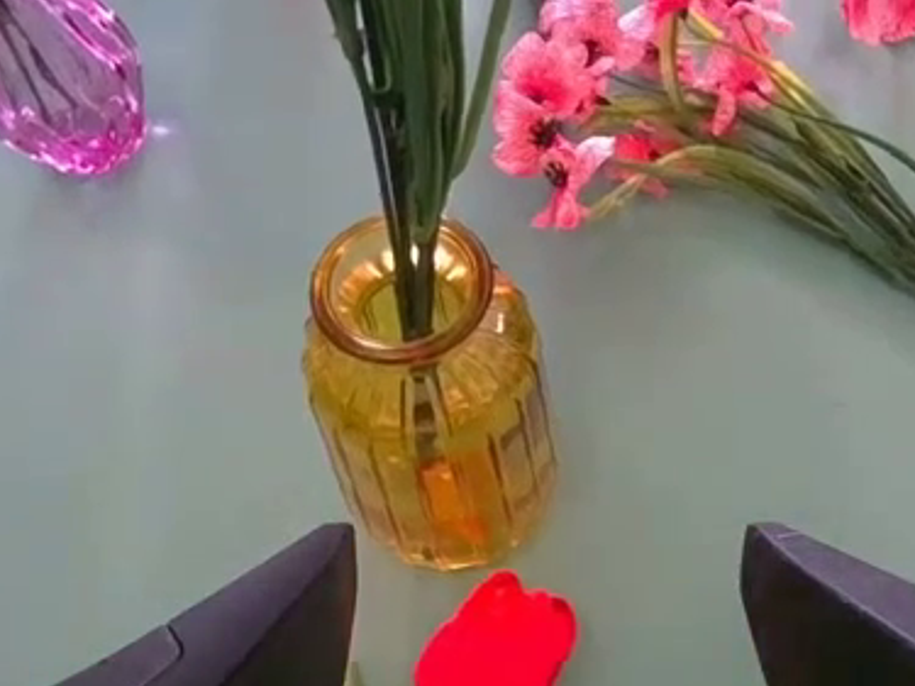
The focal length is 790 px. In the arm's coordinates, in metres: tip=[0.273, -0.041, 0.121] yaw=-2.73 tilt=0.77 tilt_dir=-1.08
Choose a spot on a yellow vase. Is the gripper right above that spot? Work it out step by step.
Yellow vase: pixel (430, 404)
Spot straight below the gripper: (564, 667)
Offset right in the image ≈ -0.028 m
Offset up in the image ≈ 0.047 m
Image right, in the arm's axes = (cos(yaw), sin(yaw)) = (cos(-2.73), sin(-2.73)) = (-0.916, -0.400)
Image up, in the arm's axes = (-sin(yaw), cos(yaw)) = (0.400, -0.916)
Move = offset right × image right + offset up × image up = -0.028 × (-0.916, -0.400) + 0.047 × (0.400, -0.916) = (0.044, -0.032) m
New position = tip + move = (0.273, -0.041) + (0.044, -0.032) = (0.317, -0.073) m
Distance to move = √(0.044² + (-0.032)²) = 0.054 m
Lined up (within 0.02 m)? 0.054 ≥ 0.02, so no
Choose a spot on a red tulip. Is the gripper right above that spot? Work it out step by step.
Red tulip: pixel (489, 667)
Spot straight below the gripper: (564, 667)
Offset right in the image ≈ -0.020 m
Offset up in the image ≈ 0.000 m
Image right, in the arm's axes = (cos(yaw), sin(yaw)) = (cos(-2.73), sin(-2.73)) = (-0.916, -0.400)
Image up, in the arm's axes = (-sin(yaw), cos(yaw)) = (0.400, -0.916)
Move = offset right × image right + offset up × image up = -0.020 × (-0.916, -0.400) + 0.000 × (0.400, -0.916) = (0.018, 0.008) m
New position = tip + move = (0.273, -0.041) + (0.018, 0.008) = (0.291, -0.033) m
Distance to move = √(0.018² + 0.008²) = 0.01970 m
Lined up (within 0.02 m)? 0.01970 < 0.02, so yes
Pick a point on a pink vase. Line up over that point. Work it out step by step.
Pink vase: pixel (40, 50)
Spot straight below the gripper: (564, 667)
Offset right in the image ≈ -0.172 m
Offset up in the image ≈ 0.197 m
Image right, in the arm's axes = (cos(yaw), sin(yaw)) = (cos(-2.73), sin(-2.73)) = (-0.916, -0.400)
Image up, in the arm's axes = (-sin(yaw), cos(yaw)) = (0.400, -0.916)
Move = offset right × image right + offset up × image up = -0.172 × (-0.916, -0.400) + 0.197 × (0.400, -0.916) = (0.236, -0.112) m
New position = tip + move = (0.273, -0.041) + (0.236, -0.112) = (0.509, -0.153) m
Distance to move = √(0.236² + (-0.112)²) = 0.261 m
Already lined up (within 0.02 m)? 0.261 ≥ 0.02, so no
